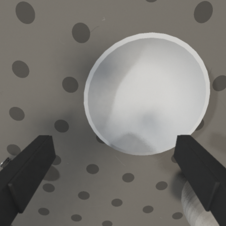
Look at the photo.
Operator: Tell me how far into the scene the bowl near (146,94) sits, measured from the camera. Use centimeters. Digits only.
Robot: 13.0
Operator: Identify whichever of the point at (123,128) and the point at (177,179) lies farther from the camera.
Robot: point at (177,179)
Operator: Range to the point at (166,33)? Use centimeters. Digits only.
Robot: 11.6
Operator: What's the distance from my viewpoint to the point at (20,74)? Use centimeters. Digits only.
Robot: 12.9
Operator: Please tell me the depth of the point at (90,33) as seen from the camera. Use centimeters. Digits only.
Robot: 11.7
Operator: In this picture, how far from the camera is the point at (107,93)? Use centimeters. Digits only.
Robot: 12.7
